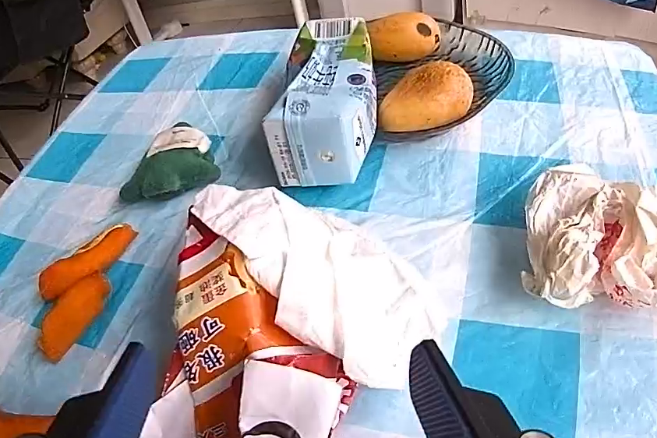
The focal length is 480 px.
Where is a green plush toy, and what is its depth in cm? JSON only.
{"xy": [174, 170], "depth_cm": 27.0}
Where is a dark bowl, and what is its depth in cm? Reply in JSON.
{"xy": [482, 60], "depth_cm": 29.8}
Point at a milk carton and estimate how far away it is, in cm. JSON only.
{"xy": [326, 107], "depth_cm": 22.6}
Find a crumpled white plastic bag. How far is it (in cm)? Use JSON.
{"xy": [630, 246], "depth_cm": 16.0}
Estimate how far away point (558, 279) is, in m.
0.16
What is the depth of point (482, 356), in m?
0.18
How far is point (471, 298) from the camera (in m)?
0.20
